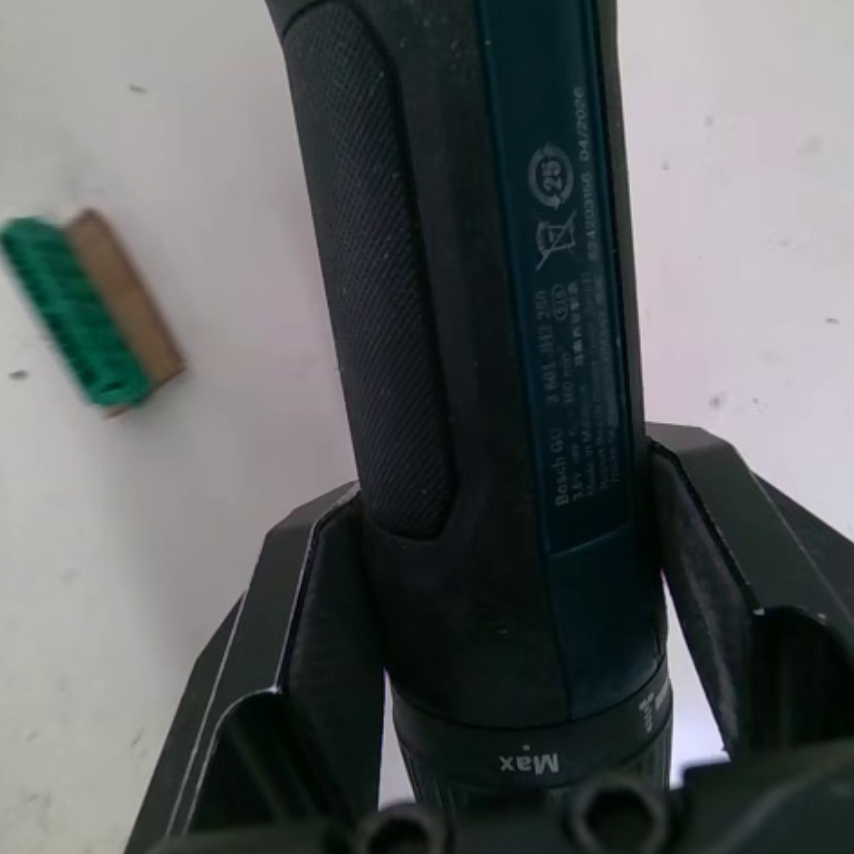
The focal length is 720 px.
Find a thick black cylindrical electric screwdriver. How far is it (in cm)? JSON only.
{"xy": [462, 140], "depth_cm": 6.5}
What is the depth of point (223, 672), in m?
0.07
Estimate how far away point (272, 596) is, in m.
0.07
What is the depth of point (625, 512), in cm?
7.8
